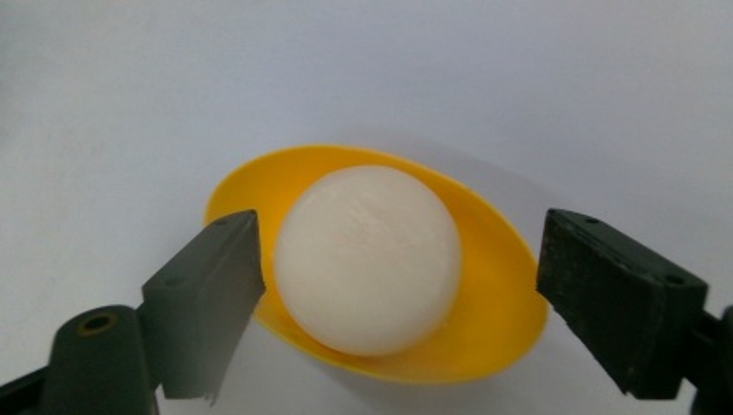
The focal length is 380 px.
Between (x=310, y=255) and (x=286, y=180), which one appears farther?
(x=286, y=180)

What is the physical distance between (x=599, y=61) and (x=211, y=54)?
0.818 ft

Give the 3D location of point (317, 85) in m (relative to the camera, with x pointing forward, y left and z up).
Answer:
(0.240, 0.031, 0.079)

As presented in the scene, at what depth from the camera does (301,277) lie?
0.417 ft

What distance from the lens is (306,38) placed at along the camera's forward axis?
0.836ft

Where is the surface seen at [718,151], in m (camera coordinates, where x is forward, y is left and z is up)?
(0.181, -0.172, 0.028)

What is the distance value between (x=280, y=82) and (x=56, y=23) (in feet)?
0.74

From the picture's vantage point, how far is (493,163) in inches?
7.88

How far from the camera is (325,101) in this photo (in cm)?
23.5

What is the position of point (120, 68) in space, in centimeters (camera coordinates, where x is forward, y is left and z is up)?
(28.0, 18.4, 10.6)

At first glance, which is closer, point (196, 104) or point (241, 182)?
point (241, 182)

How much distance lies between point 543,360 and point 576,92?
5.60 inches

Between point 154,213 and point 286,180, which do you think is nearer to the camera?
point 286,180

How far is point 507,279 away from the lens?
13.5 cm

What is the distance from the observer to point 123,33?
292mm

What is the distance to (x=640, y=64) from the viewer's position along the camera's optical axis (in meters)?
0.20

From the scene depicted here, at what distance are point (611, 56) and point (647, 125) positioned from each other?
1.83 inches

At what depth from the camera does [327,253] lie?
0.417 ft

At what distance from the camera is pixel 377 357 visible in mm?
128

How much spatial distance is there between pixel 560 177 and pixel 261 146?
0.17m

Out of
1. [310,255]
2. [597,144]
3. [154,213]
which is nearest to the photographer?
[310,255]

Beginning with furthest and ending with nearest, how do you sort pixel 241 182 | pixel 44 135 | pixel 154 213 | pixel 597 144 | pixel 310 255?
pixel 44 135 → pixel 154 213 → pixel 597 144 → pixel 241 182 → pixel 310 255

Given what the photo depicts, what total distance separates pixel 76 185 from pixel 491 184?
0.27 metres
